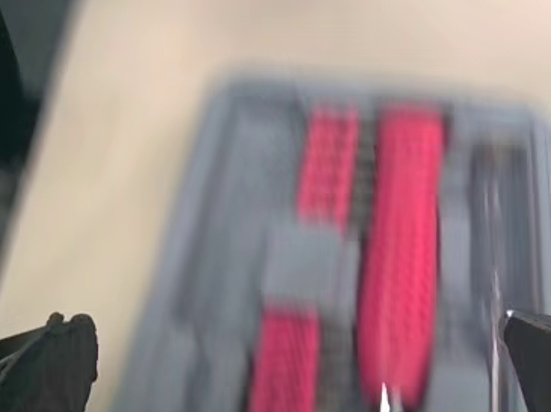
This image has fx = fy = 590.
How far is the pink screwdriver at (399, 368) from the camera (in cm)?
15.6
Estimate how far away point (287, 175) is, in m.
0.197
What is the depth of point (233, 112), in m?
0.214
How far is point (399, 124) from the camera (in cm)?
19.2
